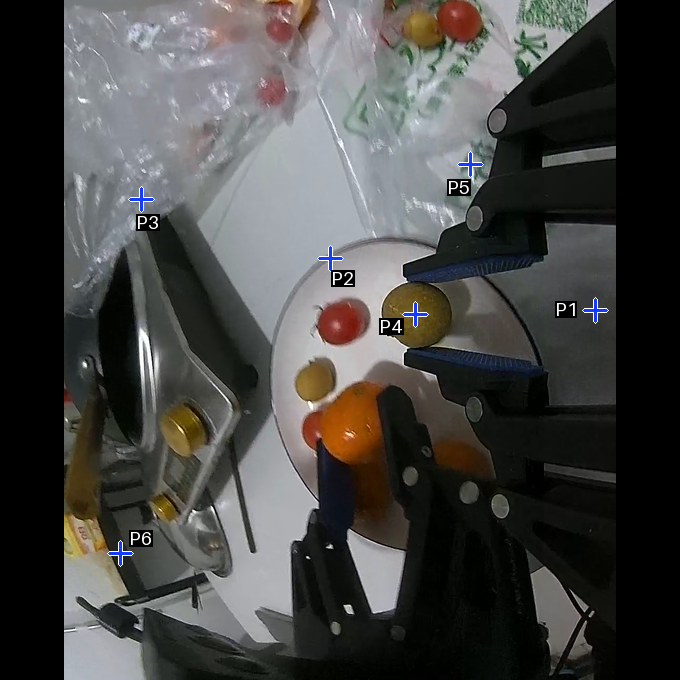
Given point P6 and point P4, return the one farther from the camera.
point P6

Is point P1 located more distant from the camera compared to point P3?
no

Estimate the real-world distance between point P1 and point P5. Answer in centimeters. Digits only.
9.8

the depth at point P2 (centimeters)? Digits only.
17.5

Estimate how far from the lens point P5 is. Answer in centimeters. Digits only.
14.5

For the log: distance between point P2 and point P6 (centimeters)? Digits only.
100.9

